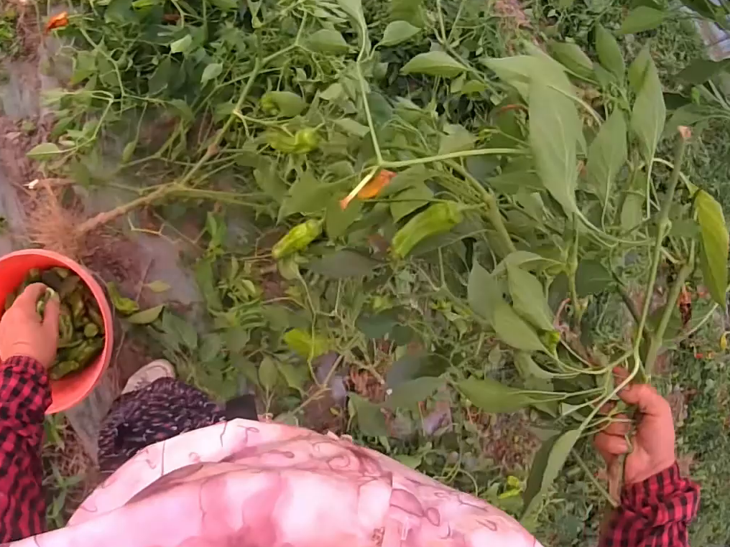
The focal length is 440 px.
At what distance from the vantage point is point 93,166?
874mm

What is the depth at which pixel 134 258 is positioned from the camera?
1.02m

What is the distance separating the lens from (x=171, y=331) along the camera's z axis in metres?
0.64

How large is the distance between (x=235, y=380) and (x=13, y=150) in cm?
89.5

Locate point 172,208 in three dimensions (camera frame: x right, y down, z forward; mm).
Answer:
(-493, -173, 1061)

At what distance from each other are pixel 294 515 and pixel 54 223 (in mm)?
875

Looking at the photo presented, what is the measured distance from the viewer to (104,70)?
86.7 centimetres

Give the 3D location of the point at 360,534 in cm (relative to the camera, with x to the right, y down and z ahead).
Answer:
(0.3, 12.7, 19.0)

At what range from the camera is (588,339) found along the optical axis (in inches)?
15.84

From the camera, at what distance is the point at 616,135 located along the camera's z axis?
1.143 feet

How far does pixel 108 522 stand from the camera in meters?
0.16

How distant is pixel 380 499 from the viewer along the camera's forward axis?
0.698ft

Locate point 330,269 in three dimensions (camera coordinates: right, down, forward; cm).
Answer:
(-5.3, -0.7, 67.2)

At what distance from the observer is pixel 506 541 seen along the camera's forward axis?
0.659 ft

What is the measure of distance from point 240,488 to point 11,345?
0.35m
